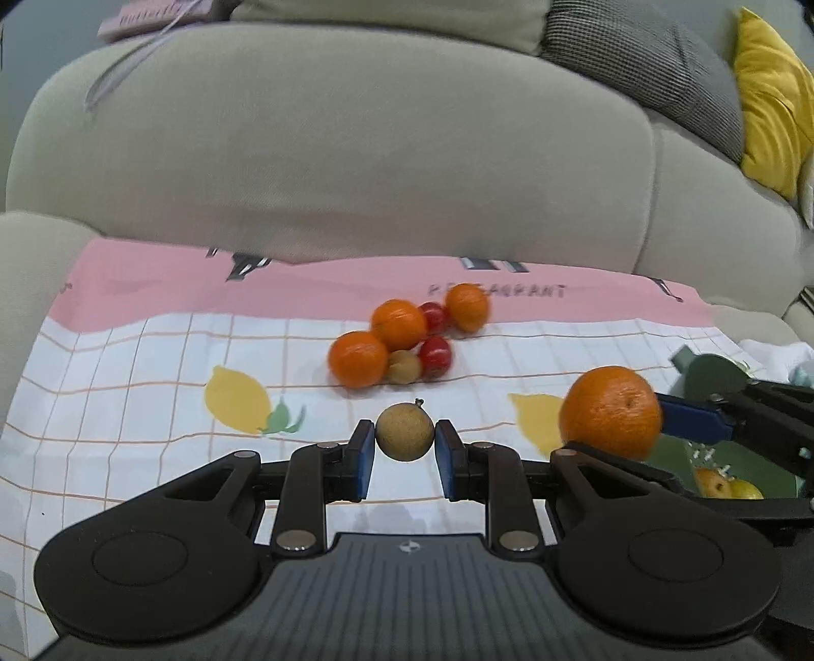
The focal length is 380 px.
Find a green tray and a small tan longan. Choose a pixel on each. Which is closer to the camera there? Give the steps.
Green tray: at (713, 377), depth ≈ 27.1 cm
Small tan longan: at (405, 432), depth ≈ 14.1 cm
Depths: 14.1 < 27.1
Closer to the camera: small tan longan
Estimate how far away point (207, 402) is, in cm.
24.4
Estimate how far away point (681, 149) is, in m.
0.437
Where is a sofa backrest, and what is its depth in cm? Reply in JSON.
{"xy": [356, 153], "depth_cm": 37.0}
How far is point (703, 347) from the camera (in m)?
0.418
